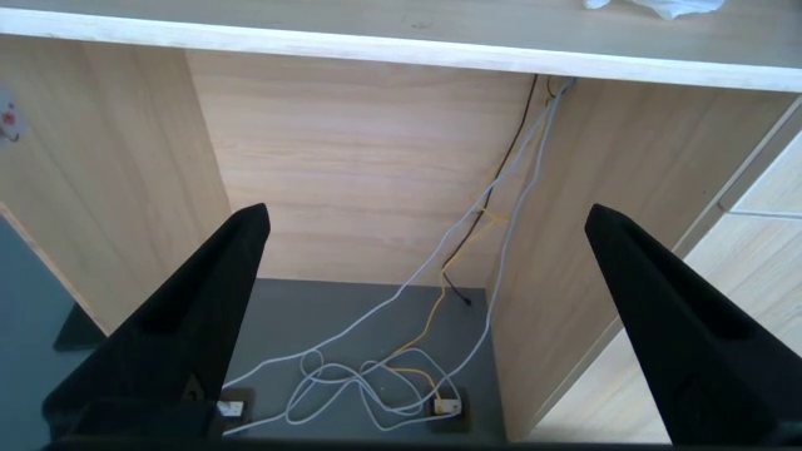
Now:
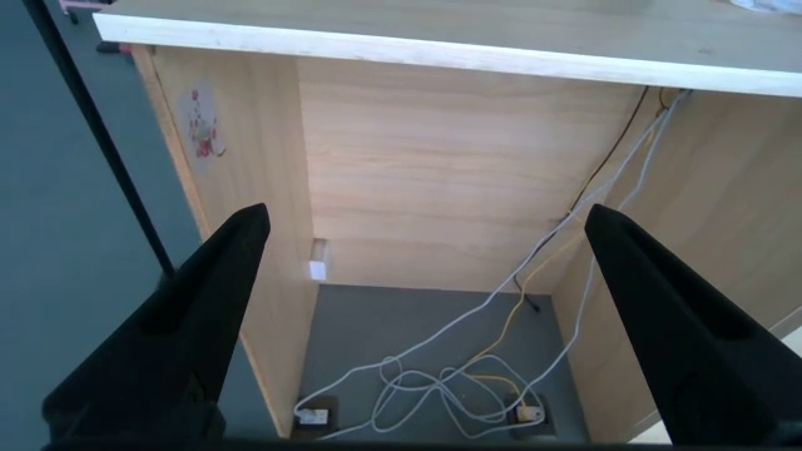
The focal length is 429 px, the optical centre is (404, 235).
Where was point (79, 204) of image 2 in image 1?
hidden
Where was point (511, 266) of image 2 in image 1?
[440, 260]
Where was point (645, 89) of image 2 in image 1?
[535, 78]
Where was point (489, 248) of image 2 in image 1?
[413, 242]
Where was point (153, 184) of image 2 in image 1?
hidden
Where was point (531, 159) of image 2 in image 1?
[437, 151]
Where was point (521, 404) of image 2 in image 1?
[436, 396]
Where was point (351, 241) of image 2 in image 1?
[275, 233]
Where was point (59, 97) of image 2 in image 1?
hidden
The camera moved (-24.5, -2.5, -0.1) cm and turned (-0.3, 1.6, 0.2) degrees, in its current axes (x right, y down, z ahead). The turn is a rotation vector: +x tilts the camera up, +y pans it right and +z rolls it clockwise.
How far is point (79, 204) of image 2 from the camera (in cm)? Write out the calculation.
In image 1: hidden, so can't triangulate
Estimated depth ≈ 142.4 cm
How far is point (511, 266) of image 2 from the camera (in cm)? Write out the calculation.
In image 1: (440, 260)
Lens distortion: small
Corrected for the turn = (440, 260) rotated by (0.3, -1.6, -0.2) degrees = (428, 258)
Parallax in x = 428 - 511 = -83 px
Pixels from centre = 428 - 404 = 24 px
Depth = (focal length * move right - pixels from centre * move ahead) / parallax = (429 * (-24.5) - 24 * (-0.1)) / (-83) = (-10510.5 - (-2.4)) / (-83) = -10508.1 / (-83) = 126.6 cm
